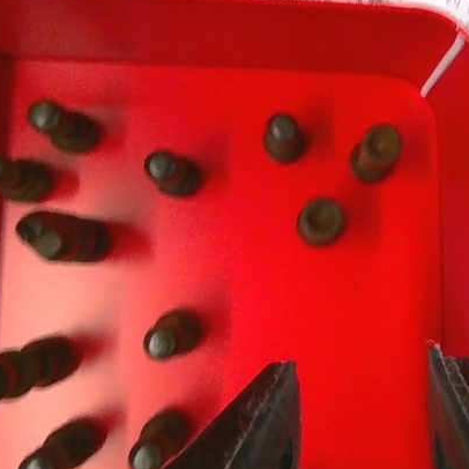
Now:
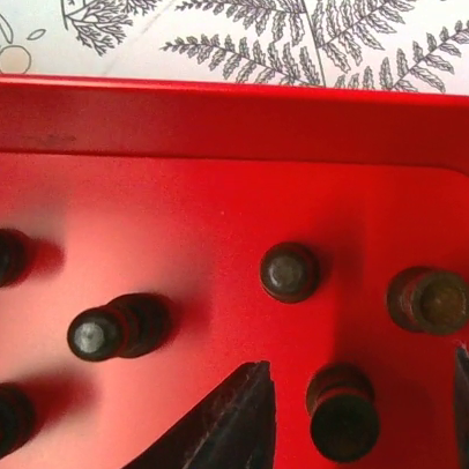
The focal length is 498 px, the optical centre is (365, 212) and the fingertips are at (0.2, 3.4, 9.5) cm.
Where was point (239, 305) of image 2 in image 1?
[248, 166]
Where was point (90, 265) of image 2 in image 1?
[146, 141]
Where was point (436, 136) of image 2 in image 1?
[377, 42]
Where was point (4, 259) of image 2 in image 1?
[89, 133]
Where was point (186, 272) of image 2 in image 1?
[212, 146]
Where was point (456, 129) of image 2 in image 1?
[389, 35]
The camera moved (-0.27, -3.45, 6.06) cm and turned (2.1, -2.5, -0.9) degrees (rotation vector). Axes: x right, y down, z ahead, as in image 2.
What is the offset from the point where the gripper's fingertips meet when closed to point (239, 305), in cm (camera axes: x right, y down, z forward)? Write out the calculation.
Match in image 1: (248, 166)
Lens distortion: small
With the camera's turn undone = (248, 166) rotated by (-2.1, 2.5, 0.9) degrees = (272, 183)
Shift in y = 183 − 305 = -122 px
Pixels from centre = 183 − 212 = -29 px
Depth = (focal length × move down − pixels from centre × move ahead) / shift = (498 × (-3.45) − (-29) × 6.06) / (-122) = (-1718.1 − (-175.74)) / (-122) = -1542.36 / (-122) = 12.6 cm
Right of the camera = (x − centre x) × depth / focal length = (239 − 365) × 12.6 / 498 = -3.2 cm
Down from the camera = (y − centre y) × depth / focal length = (305 − 212) × 12.6 / 498 = 2.4 cm
Offset = (right, down, depth) − fingertips = (-3.2, 2.4, 12.6) − (0.2, 3.4, 9.5) = (-3.4, -1.0, 3.1) cm
Between the fingers? no
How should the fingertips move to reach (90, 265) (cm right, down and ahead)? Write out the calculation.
Match in image 1: (146, 141)
Lens distortion: small
With the camera's turn undone = (146, 141) rotated by (-2.1, 2.5, 0.9) degrees = (173, 157)
Shift in y = 157 − 265 = -108 px
Pixels from centre = 157 − 212 = -55 px
Depth = (focal length × move down − pixels from centre × move ahead) / shift = (498 × (-3.45) − (-55) × 6.06) / (-108) = (-1718.1 − (-333.3)) / (-108) = -1384.8 / (-108) = 12.8 cm
Right of the camera = (x − centre x) × depth / focal length = (90 − 365) × 12.8 / 498 = -7.1 cm
Down from the camera = (y − centre y) × depth / focal length = (265 − 212) × 12.8 / 498 = 1.4 cm
Offset = (right, down, depth) − fingertips = (-7.1, 1.4, 12.8) − (0.2, 3.4, 9.5) = (-7.3, -2.0, 3.3) cm
Between the fingers? no
